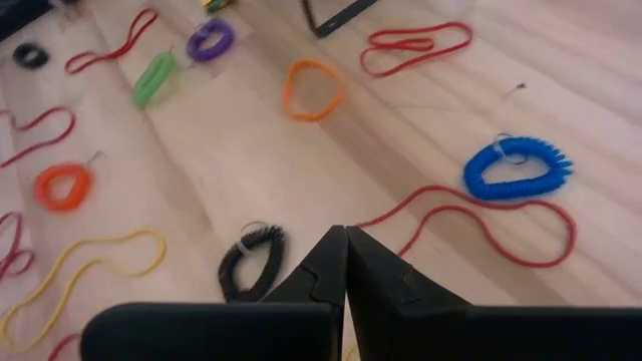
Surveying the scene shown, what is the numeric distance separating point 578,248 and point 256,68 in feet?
0.915

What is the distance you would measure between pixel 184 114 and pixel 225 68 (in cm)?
6.1

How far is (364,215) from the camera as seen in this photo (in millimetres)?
216

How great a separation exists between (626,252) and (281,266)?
194 mm

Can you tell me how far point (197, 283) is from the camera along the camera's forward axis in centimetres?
22.3

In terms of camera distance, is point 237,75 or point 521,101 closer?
point 521,101

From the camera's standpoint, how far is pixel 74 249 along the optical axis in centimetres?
26.1

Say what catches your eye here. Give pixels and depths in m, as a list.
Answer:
- blue coil [517, 171]: 0.203 m
- black coil [251, 263]: 0.218 m

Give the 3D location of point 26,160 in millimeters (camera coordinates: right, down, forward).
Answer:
(-294, -22, 324)

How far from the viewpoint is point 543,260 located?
0.591 ft

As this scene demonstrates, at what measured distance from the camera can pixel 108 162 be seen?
0.968 feet

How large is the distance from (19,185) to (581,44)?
49.8cm

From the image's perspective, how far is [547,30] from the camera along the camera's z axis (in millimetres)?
248

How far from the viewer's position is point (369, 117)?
0.250 meters

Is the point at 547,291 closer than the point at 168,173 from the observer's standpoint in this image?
Yes

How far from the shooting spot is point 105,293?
236mm

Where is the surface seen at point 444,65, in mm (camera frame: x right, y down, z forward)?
(100, -93, 255)

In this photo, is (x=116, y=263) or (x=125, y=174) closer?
(x=116, y=263)
